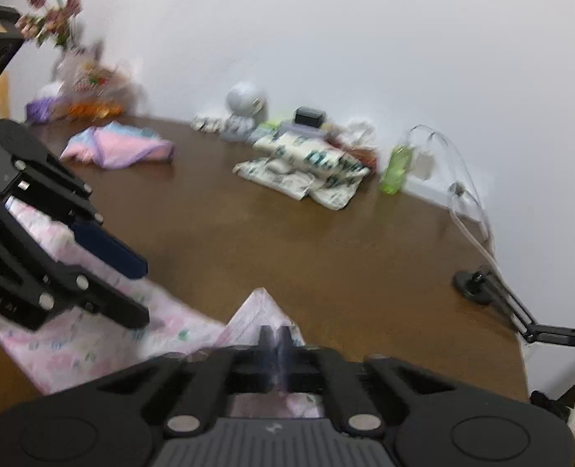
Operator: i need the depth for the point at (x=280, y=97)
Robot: 66.0 centimeters
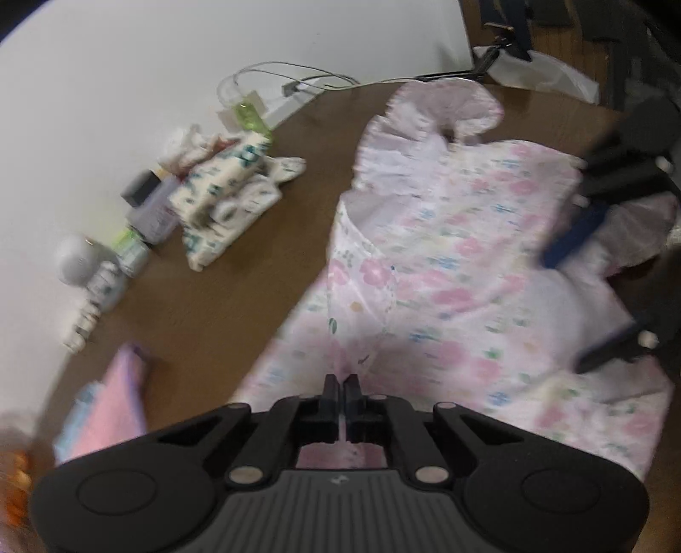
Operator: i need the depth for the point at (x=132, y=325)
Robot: 34.8 centimeters
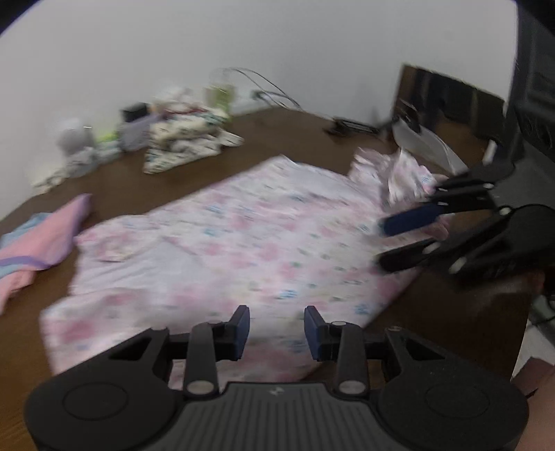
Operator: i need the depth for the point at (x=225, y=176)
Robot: 36.2 centimeters
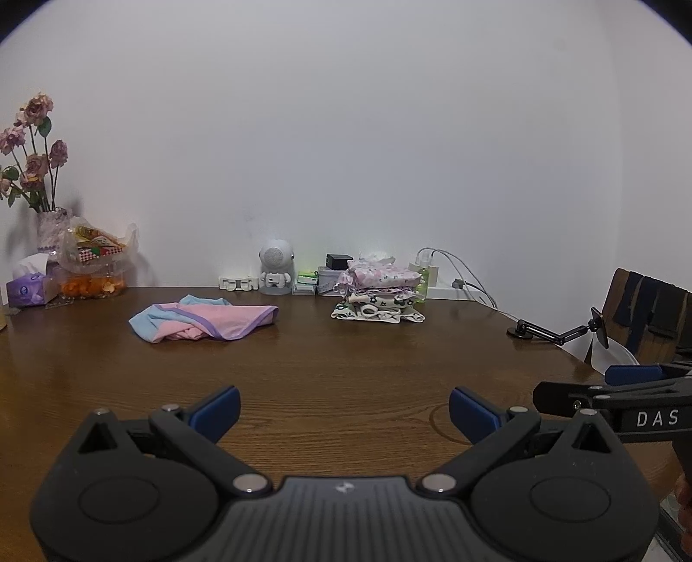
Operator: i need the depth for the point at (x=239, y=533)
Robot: 4.4 centimeters
